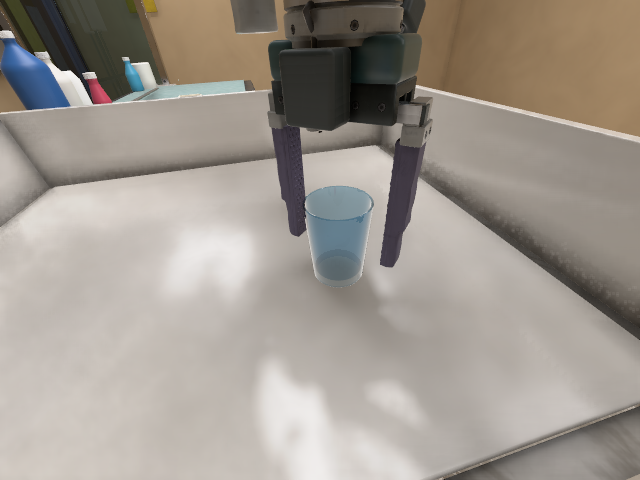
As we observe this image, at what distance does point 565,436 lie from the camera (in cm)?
16.3

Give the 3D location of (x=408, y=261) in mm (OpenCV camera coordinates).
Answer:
(93, 23, 277)

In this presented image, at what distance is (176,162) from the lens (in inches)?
20.61

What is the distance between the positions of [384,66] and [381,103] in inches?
0.64

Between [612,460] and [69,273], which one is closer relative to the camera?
[612,460]

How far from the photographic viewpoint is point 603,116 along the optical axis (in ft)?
6.32

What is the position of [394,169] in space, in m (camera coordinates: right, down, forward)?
(0.047, -0.044, 0.166)

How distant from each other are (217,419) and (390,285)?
0.17 m

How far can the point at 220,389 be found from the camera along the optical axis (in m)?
0.18

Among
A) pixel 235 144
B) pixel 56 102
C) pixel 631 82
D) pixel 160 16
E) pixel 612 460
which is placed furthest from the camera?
pixel 160 16

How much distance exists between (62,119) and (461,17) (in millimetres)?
3972

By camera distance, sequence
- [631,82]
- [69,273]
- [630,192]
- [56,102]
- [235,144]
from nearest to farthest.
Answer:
[630,192] < [69,273] < [235,144] < [56,102] < [631,82]

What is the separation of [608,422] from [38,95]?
4.330 feet

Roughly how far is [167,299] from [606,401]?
1.114 feet

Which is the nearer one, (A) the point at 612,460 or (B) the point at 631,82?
(A) the point at 612,460

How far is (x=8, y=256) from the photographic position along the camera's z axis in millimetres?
315

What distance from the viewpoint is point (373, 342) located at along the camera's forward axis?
0.675ft

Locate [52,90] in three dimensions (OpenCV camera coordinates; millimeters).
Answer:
(-822, -459, 810)

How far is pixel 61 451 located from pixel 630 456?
0.34 metres

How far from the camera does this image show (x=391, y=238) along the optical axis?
0.20 m

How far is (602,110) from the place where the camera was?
1925 millimetres

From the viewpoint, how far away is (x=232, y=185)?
0.45 m

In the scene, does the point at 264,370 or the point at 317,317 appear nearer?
the point at 264,370
